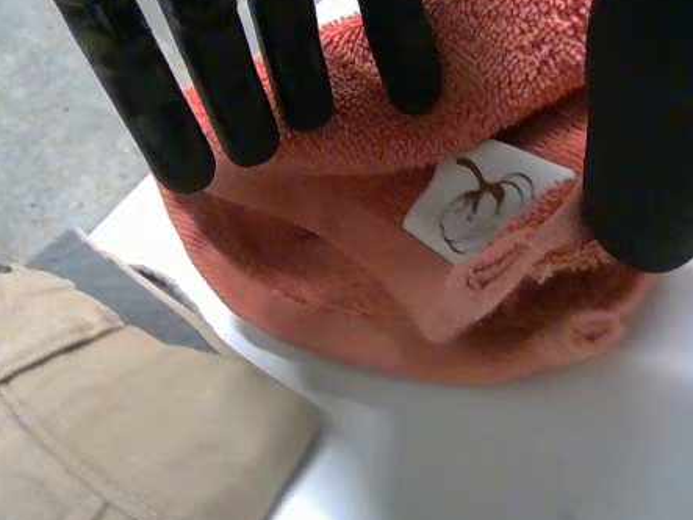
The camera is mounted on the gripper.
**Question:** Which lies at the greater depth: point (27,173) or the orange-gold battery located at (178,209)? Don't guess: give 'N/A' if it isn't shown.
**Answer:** N/A

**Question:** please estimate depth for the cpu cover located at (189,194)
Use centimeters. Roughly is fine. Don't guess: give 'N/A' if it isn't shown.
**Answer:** N/A

**Question:** how far away is point (179,393) from the camera in this shot
Use centimeters. Roughly is fine.
**Answer:** Roughly 15 cm.

**Question:** Give a pixel on the beige garment, and its distance along the optical axis in centimeters. Don't guess: give 'N/A' if it isn't shown.
**Answer:** (43,418), 16 cm

**Question:** Depth to point (41,240), please. Use centimeters. Roughly is fine.
**Answer:** Roughly 53 cm from the viewpoint.

